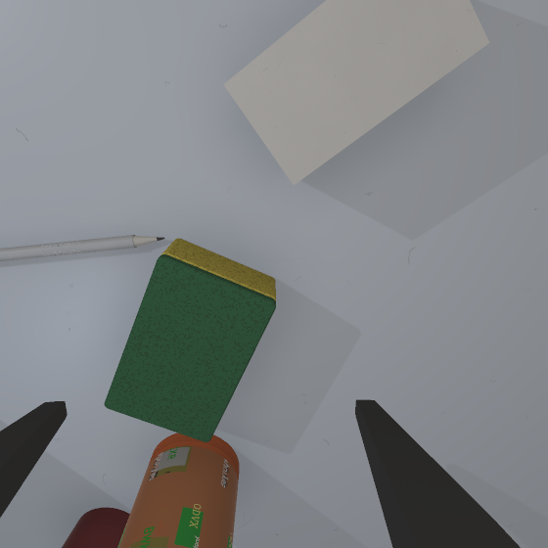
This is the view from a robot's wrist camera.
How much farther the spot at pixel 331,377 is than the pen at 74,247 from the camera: 4.0 cm.
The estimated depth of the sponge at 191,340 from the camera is 21.9 cm.
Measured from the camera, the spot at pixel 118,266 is 24.7 cm away.
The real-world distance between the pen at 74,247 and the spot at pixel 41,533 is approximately 25.6 cm.
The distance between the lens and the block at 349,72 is 16.6 cm.
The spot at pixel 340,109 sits 17.0 cm from the camera.
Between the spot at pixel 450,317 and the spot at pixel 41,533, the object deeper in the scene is the spot at pixel 41,533.
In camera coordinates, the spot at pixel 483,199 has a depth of 23.5 cm.
